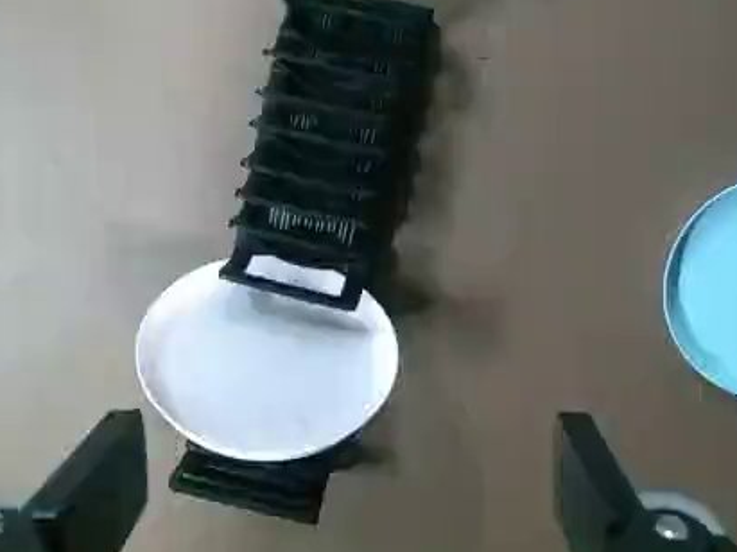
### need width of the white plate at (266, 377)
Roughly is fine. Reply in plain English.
The estimated width of the white plate at (266, 377) is 7in.

